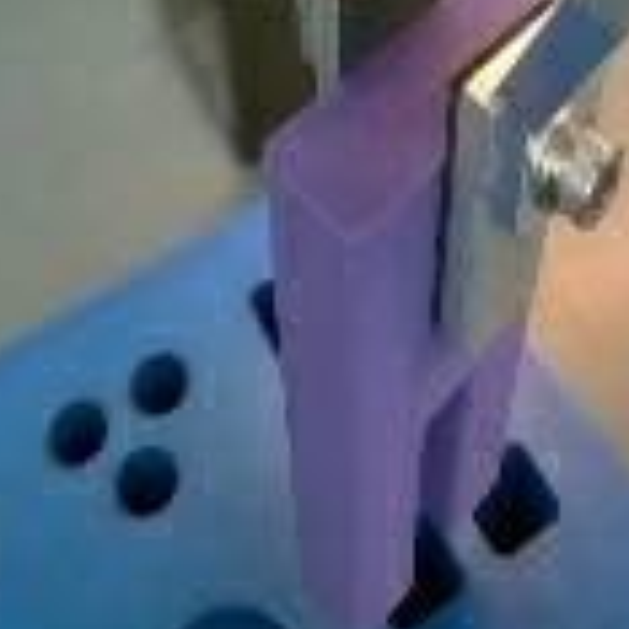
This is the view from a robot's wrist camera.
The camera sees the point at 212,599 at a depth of 8.9 inches.
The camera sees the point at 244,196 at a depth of 14.6 inches.
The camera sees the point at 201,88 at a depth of 16.1 inches.
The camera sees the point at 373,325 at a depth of 5.2 inches.
